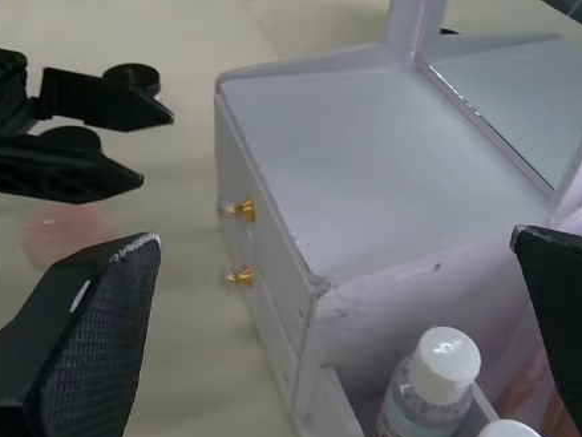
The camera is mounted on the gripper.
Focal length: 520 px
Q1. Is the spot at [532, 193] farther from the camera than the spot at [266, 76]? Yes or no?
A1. No

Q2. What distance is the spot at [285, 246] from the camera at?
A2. The estimated depth of the spot at [285, 246] from the camera is 23.4 cm.

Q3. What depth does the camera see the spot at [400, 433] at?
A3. From where the picture was taken, the spot at [400, 433] is about 22.2 cm away.

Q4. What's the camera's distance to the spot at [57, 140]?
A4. In this image, the depth of the spot at [57, 140] is roughly 24.0 cm.

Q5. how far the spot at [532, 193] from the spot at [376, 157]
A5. The actual distance between the spot at [532, 193] and the spot at [376, 157] is close to 7.7 cm.

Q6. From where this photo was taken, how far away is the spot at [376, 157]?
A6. Measured from the camera, the spot at [376, 157] is 26.6 cm away.

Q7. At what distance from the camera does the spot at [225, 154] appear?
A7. The spot at [225, 154] appears at a camera distance of 31.3 cm.

